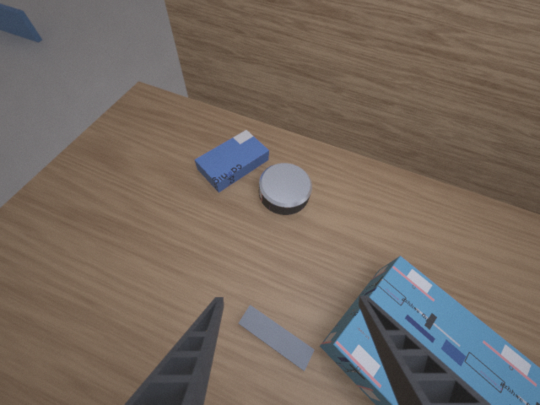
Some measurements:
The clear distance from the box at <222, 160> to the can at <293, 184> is 2.8 centimetres.
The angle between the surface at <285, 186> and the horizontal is 0 deg.
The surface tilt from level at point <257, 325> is 0 deg.
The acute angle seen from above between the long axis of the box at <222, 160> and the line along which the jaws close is 41 deg.
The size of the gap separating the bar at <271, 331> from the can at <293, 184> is 14.2 centimetres.
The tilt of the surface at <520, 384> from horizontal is 0 deg.
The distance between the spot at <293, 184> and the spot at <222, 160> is 12.5 centimetres.
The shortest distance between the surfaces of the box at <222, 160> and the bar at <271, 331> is 18.6 centimetres.
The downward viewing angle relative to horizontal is 60 deg.
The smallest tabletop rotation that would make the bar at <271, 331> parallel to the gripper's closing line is 33 deg.
